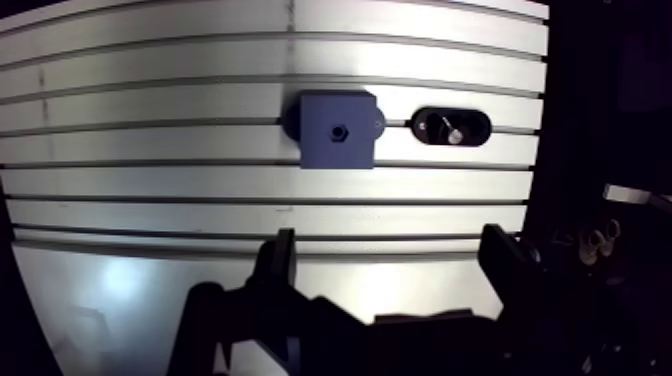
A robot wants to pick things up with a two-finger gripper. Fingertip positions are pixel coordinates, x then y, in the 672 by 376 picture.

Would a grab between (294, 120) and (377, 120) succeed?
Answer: Yes

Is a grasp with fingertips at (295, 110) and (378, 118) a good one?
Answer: Yes

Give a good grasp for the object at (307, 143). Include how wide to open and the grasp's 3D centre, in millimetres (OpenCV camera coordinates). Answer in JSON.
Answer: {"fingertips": [[294, 126], [378, 127]], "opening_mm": 90, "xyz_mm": [16, -69, 403]}

